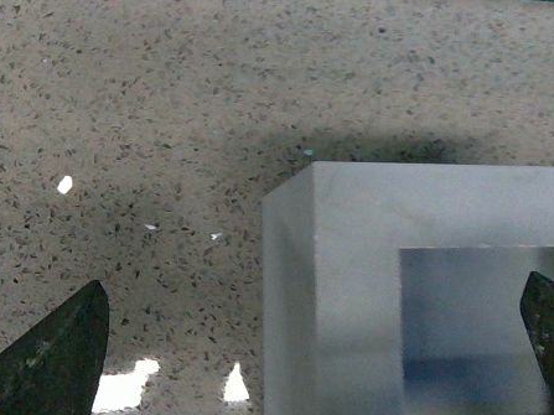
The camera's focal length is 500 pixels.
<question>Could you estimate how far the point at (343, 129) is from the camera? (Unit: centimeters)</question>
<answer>19.7cm</answer>
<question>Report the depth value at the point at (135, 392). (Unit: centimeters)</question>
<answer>17.4cm</answer>
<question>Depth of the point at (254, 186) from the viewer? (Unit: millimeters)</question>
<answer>188mm</answer>
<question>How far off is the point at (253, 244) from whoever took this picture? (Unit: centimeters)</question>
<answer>18.6cm</answer>
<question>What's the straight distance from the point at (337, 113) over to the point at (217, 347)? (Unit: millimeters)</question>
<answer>101mm</answer>
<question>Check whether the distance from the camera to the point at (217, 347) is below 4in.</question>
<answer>no</answer>
